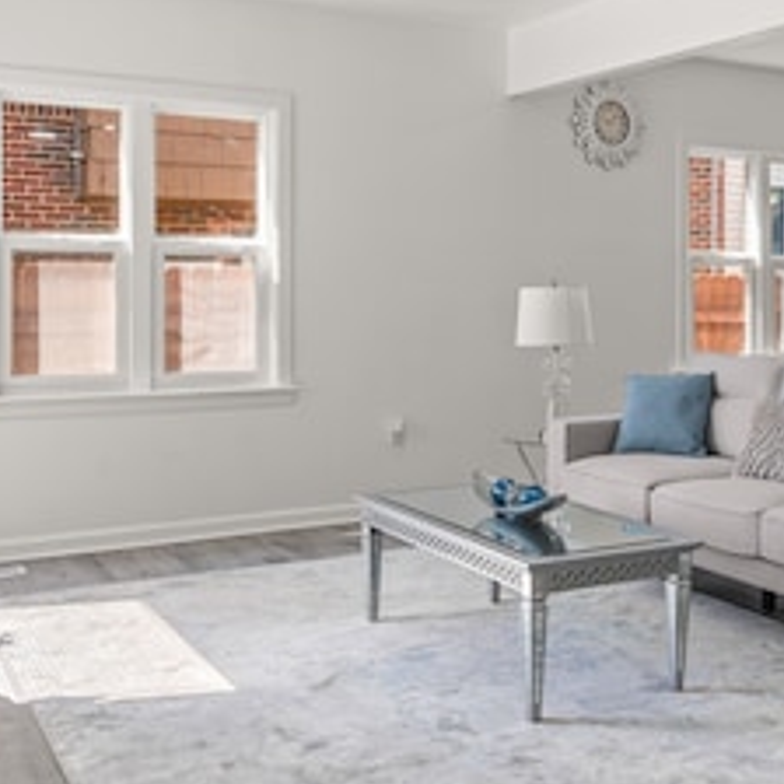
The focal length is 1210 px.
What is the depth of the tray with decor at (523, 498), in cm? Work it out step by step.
Edge pixels: (472, 482), (564, 501)
Physical size ≈ 30.3 cm
Size in the image = √((564 − 472)² + (501 − 482)²) = 94 px
Depth = focal length × physical size / size in the image = 1210 × 30.3 / 94 = 390.0 cm
